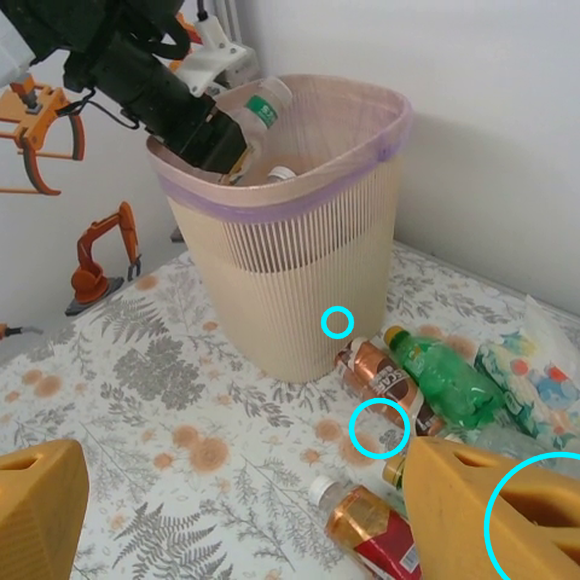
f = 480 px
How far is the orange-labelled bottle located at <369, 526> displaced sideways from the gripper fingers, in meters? About 0.110 metres to the right.
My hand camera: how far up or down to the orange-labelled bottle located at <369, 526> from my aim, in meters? Move 0.297 metres down.
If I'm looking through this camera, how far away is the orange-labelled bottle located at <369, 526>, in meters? Close to 0.414 metres.
